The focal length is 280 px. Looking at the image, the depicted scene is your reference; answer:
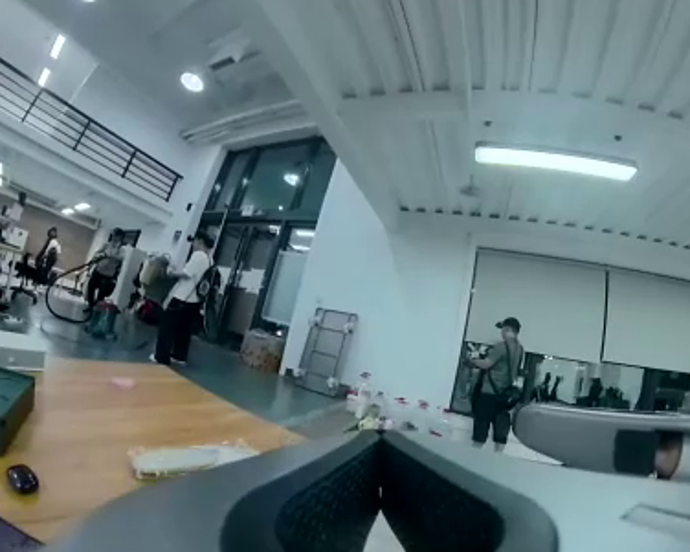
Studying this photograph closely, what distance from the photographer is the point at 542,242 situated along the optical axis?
108.96 inches

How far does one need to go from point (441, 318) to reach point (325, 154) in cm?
365.7

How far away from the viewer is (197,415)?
74.0 centimetres

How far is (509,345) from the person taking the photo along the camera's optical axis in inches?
92.27

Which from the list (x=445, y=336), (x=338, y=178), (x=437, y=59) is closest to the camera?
(x=437, y=59)

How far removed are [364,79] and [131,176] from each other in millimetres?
5889

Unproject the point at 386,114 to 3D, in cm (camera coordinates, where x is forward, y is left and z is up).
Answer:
(176.7, -26.7, 112.3)

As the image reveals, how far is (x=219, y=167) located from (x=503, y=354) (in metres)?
6.626

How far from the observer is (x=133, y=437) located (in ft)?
1.629

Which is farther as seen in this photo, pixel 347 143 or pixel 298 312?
pixel 298 312

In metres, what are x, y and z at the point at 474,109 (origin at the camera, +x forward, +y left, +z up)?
(1.608, -0.846, 1.148)

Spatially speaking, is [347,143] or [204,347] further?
[204,347]

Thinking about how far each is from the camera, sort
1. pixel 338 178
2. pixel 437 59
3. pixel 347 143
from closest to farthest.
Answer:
1. pixel 437 59
2. pixel 347 143
3. pixel 338 178

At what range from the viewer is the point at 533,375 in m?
2.570

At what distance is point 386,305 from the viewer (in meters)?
3.284

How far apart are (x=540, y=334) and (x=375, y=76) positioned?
9.818ft

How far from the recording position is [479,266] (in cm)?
305.2

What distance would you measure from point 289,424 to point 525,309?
2.749m

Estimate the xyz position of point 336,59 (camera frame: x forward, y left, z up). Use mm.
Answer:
(1568, 80, 1409)

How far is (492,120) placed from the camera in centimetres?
164.0

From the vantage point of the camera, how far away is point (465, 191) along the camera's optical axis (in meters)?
2.080

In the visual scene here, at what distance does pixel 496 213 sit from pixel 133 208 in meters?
6.745
